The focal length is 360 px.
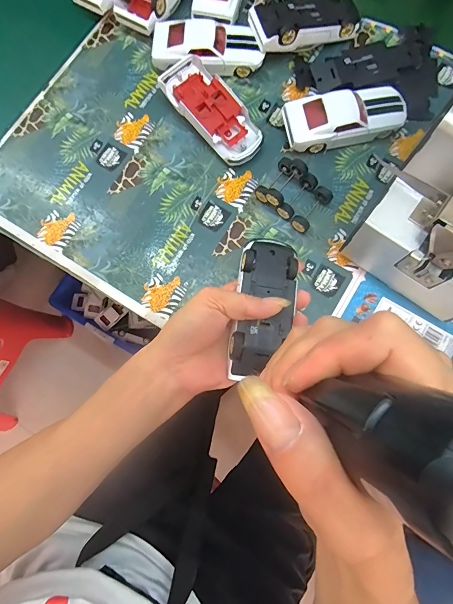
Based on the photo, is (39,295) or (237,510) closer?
(237,510)

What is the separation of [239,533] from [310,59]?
1.934ft

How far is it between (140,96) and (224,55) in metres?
0.11

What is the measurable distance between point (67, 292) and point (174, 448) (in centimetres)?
72.7

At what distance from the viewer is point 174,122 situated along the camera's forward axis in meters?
0.42

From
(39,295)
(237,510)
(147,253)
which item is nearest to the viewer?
(147,253)

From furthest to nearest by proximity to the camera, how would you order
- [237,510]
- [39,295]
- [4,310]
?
[39,295] → [4,310] → [237,510]

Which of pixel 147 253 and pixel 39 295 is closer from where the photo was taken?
pixel 147 253

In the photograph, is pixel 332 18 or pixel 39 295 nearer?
pixel 332 18

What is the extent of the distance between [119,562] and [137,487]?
92mm

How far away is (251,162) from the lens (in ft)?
1.32

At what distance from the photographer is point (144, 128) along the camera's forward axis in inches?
16.35

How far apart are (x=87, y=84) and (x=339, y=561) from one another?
52.6cm

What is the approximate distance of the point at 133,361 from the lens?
1.000 ft

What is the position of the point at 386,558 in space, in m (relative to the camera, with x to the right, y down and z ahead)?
(0.085, 0.136, 0.189)

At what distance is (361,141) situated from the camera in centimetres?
39.3

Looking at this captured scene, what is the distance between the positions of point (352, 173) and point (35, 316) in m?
0.98

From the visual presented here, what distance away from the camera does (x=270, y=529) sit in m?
0.45

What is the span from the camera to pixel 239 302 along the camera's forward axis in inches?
11.49

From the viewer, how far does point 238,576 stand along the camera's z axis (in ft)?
1.38

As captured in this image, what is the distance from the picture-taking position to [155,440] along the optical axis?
562mm

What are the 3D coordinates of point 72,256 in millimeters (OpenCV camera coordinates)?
(-167, -50, 387)

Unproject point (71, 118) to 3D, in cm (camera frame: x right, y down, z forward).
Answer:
(-18.4, -21.8, 42.1)
